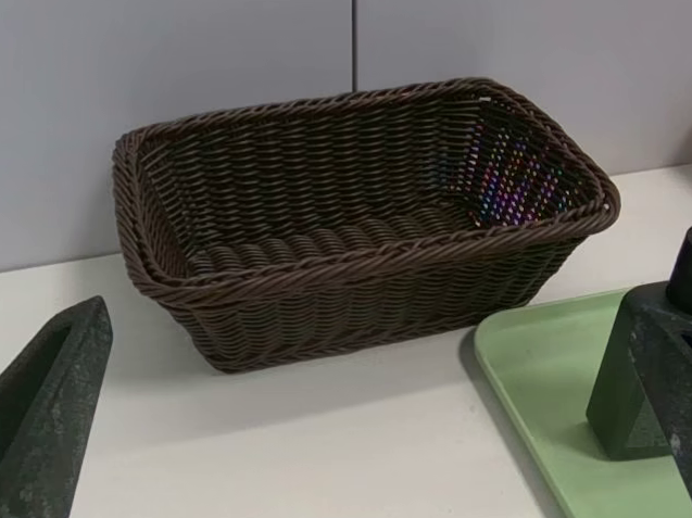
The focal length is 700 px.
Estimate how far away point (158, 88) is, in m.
0.487
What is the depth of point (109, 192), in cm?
53.1
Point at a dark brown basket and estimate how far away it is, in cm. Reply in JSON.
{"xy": [351, 219], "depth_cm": 56.6}
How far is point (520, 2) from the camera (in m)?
0.502
